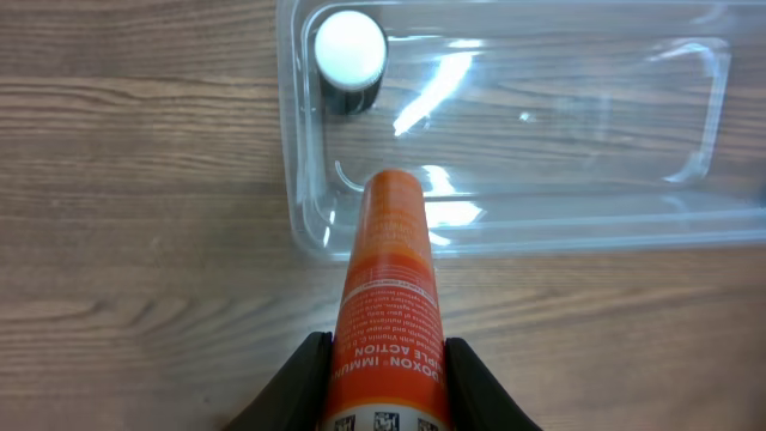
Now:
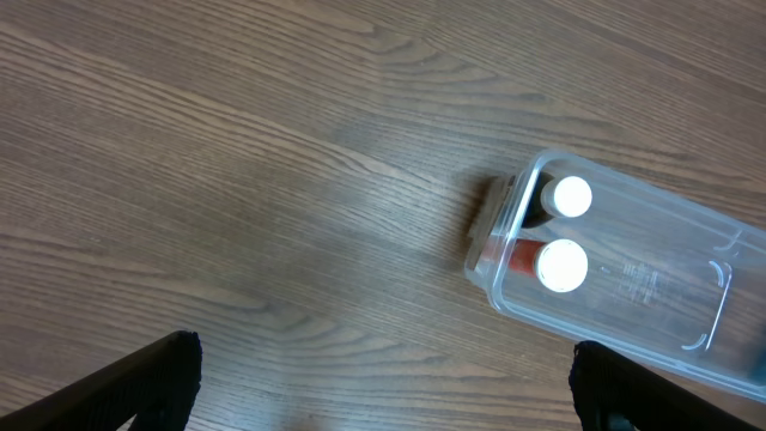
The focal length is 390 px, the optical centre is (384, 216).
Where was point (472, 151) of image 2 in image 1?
[270, 17]
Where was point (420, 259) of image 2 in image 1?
[258, 192]
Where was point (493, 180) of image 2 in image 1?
hidden
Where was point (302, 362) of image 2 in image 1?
[169, 350]
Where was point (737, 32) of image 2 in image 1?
out of view
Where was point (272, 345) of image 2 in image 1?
[127, 343]
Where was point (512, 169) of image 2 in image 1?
hidden
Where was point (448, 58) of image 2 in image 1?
out of view
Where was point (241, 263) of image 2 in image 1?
[41, 268]
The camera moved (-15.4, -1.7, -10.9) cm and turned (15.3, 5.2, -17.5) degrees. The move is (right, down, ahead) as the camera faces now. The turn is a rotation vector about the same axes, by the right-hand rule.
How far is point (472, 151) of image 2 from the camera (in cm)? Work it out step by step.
Same point in image 1: (270, 17)
Lens distortion: small
Corrected for the turn = (270, 17) rotated by (-15.3, -5.2, 17.5) degrees = (290, 103)
Disparity in x = 290 − 472 = -182 px
Pixels from centre = 290 − 384 = -94 px
Depth = (focal length × move right − pixels from centre × move ahead) ÷ disparity = (390 × (-15.4) − (-94) × (-10.9)) ÷ (-182) = (-6006 − 1024.6) ÷ (-182) = -7030.6 ÷ (-182) = 38.6 cm
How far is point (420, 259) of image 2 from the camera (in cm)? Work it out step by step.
Same point in image 1: (258, 192)
Lens distortion: small
Corrected for the turn = (258, 192) rotated by (-15.3, -5.2, 17.5) degrees = (215, 252)
Disparity in x = 215 − 420 = -205 px
Pixels from centre = 215 − 384 = -169 px
Depth = (focal length × move right − pixels from centre × move ahead) ÷ disparity = (390 × (-15.4) − (-169) × (-10.9)) ÷ (-205) = (-6006 − 1842.1) ÷ (-205) = -7848.1 ÷ (-205) = 38.3 cm
